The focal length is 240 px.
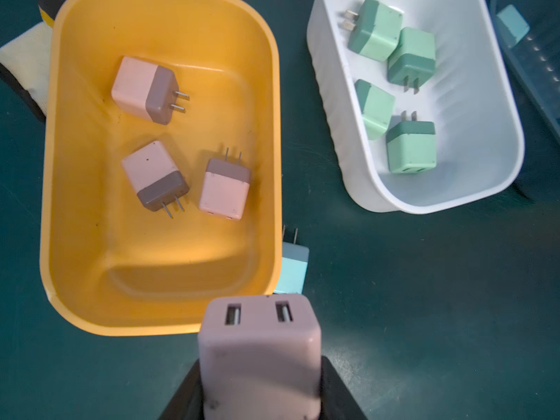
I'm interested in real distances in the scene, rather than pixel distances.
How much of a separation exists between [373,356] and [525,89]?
0.28 meters

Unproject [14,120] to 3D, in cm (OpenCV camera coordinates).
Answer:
(-24.2, -7.7, 20.0)

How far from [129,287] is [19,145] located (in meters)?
0.16

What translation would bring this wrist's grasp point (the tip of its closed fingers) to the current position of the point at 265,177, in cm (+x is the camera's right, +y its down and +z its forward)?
(-0.6, -8.1, 11.2)

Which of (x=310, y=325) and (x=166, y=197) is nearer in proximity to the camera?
(x=310, y=325)

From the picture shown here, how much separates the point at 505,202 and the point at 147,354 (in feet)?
1.40

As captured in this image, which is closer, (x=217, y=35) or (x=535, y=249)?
(x=217, y=35)

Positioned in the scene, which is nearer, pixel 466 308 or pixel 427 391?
pixel 427 391

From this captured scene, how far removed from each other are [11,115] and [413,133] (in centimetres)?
38.3

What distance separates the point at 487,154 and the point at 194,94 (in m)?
0.30

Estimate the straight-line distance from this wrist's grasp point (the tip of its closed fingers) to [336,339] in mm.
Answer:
177

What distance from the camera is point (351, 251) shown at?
0.26m

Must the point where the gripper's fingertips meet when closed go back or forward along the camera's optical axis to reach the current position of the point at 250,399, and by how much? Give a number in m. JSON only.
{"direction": "back", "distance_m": 0.023}

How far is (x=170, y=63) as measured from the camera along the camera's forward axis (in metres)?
0.23

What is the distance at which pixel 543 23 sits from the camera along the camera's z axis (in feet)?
1.07

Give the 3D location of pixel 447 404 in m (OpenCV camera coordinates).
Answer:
(0.182, 0.199, 0.259)

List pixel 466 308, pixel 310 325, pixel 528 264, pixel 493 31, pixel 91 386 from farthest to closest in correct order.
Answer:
1. pixel 528 264
2. pixel 466 308
3. pixel 493 31
4. pixel 91 386
5. pixel 310 325

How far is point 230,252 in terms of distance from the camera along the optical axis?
0.738ft

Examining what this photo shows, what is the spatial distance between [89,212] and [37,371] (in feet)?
0.46

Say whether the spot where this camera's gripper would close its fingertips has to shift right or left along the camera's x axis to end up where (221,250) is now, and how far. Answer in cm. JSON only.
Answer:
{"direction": "left", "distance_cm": 5.0}

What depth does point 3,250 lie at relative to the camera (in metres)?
0.18

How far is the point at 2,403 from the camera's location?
6.76 inches

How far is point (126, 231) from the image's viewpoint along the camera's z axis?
20.7cm

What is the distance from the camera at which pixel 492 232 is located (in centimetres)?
29.6

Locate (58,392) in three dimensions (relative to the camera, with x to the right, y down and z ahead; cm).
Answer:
(-19.5, 14.9, 18.2)

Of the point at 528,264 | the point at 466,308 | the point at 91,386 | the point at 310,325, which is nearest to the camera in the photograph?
the point at 310,325

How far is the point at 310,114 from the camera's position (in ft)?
0.87
